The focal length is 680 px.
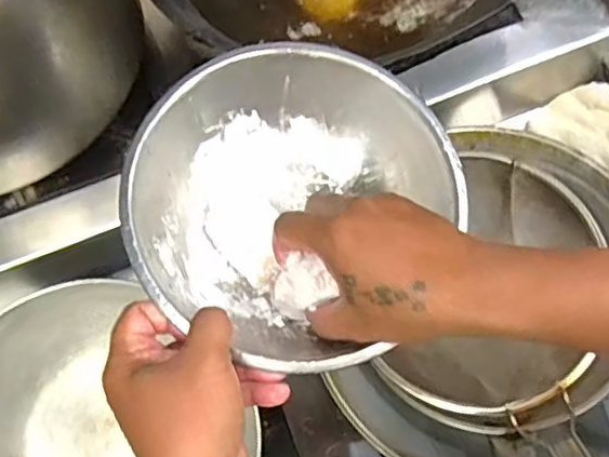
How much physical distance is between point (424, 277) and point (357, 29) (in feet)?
1.08

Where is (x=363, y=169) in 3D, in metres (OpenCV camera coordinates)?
(0.043, -0.043, 0.491)

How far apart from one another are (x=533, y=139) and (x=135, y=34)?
0.40m

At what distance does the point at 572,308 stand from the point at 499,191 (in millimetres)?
334

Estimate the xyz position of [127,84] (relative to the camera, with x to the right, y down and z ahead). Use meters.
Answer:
(-0.167, -0.136, 0.635)

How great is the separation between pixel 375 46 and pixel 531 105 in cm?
24.8

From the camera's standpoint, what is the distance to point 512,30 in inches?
28.67

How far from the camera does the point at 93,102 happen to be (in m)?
0.61

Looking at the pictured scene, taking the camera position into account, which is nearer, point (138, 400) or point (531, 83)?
point (138, 400)

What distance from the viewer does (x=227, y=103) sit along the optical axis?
472mm

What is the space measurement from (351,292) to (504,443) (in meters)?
0.28

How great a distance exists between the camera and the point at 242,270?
470 mm

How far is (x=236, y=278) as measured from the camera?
466 mm

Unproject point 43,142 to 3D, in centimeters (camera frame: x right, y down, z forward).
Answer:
(-23.2, -7.7, 60.0)

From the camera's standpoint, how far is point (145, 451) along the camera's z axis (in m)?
0.34

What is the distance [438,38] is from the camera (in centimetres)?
61.4

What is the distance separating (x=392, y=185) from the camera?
1.564 feet

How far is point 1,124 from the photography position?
57.4 centimetres

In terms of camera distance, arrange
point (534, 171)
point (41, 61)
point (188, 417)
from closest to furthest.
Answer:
point (188, 417)
point (41, 61)
point (534, 171)

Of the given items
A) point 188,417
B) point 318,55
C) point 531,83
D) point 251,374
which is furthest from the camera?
point 531,83

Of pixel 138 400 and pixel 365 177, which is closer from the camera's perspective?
pixel 138 400

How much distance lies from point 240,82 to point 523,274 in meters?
0.23

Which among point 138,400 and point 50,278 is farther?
point 50,278
